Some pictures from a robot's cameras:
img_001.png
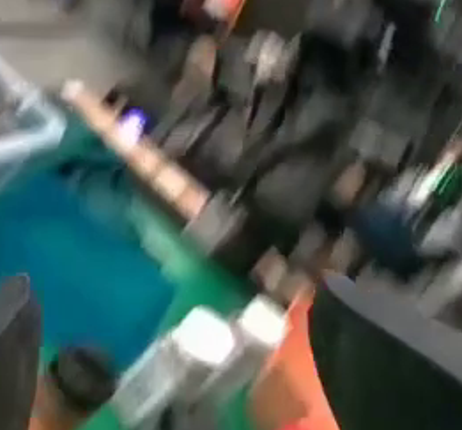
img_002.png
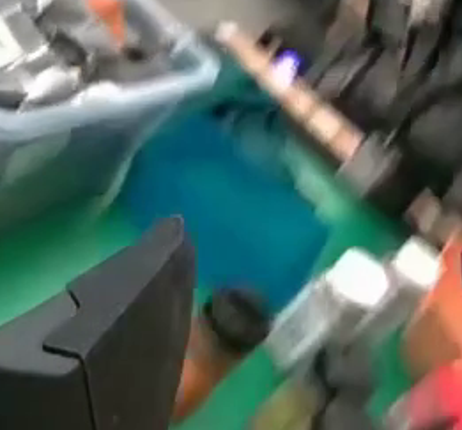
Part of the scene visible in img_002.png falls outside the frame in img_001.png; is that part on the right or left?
Left.

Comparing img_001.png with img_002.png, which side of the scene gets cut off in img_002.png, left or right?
Right.

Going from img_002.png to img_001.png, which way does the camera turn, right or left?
Right.

